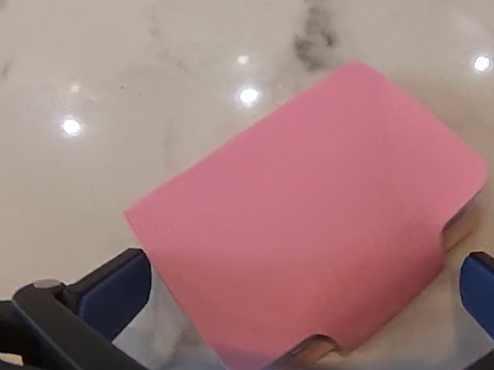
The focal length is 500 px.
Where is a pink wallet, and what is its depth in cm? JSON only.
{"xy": [310, 225], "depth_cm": 12.8}
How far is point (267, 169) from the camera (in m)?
0.137
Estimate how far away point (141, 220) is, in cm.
12.9
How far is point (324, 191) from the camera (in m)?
0.133
